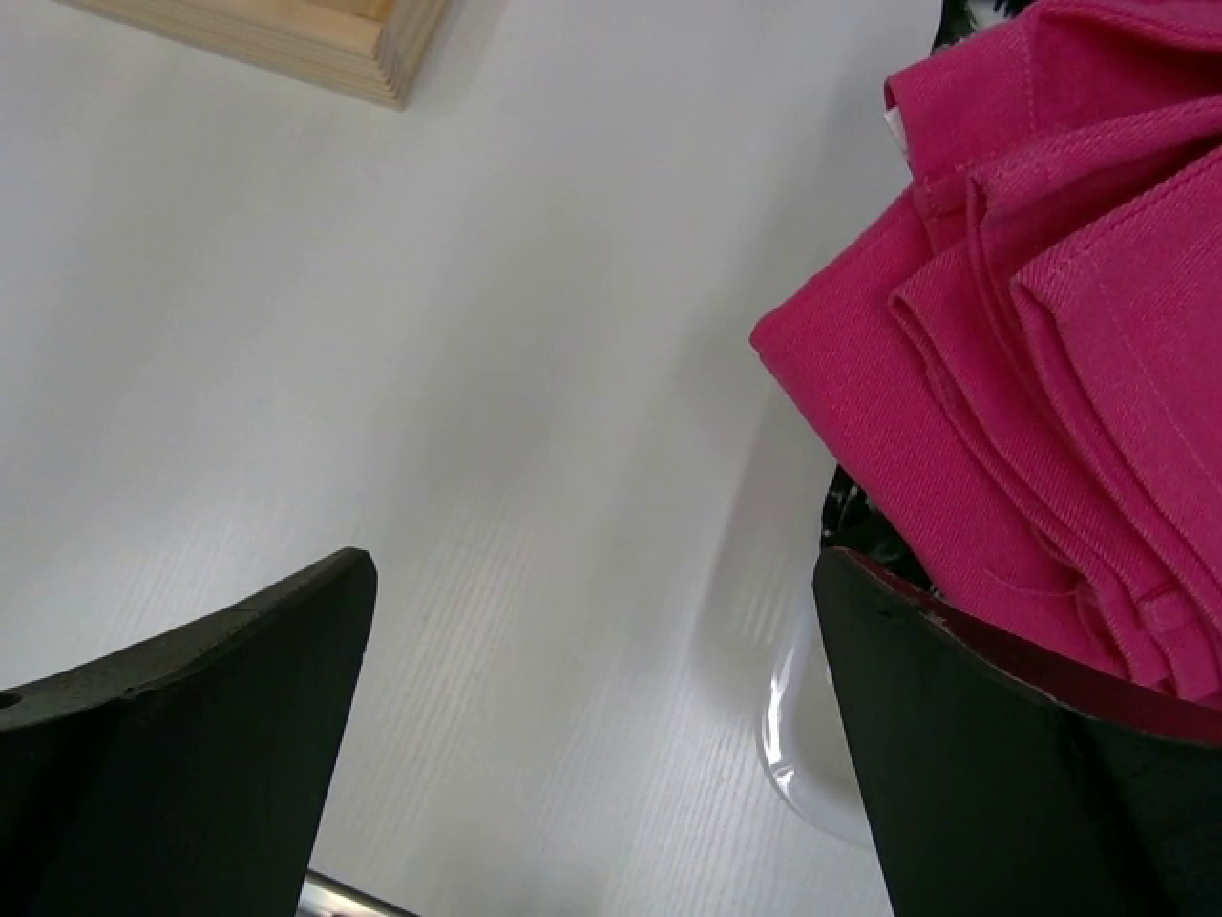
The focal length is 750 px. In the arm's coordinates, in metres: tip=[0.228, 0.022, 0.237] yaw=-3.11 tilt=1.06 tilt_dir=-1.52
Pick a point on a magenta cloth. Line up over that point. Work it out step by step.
Magenta cloth: at (1032, 344)
Where the gripper would land: (610, 593)
Error right in the picture ~ 0.112 m
Error up in the picture ~ 0.058 m
Picture right, in the arm's axes = (cos(yaw), sin(yaw)) = (cos(-3.11), sin(-3.11)) = (-1.000, -0.032)
Picture up, in the arm's axes = (-sin(yaw), cos(yaw)) = (0.032, -1.000)
Move = error right * picture right + error up * picture up = 0.112 * (-1.000, -0.032) + 0.058 * (0.032, -1.000) = (-0.110, -0.062) m
Goal = tip + move = (0.228, 0.022) + (-0.110, -0.062) = (0.118, -0.040) m
Distance to move = sqrt((-0.110)**2 + (-0.062)**2) = 0.126 m
Lined up to begin with (within 0.02 m)? 0.126 >= 0.02, so no
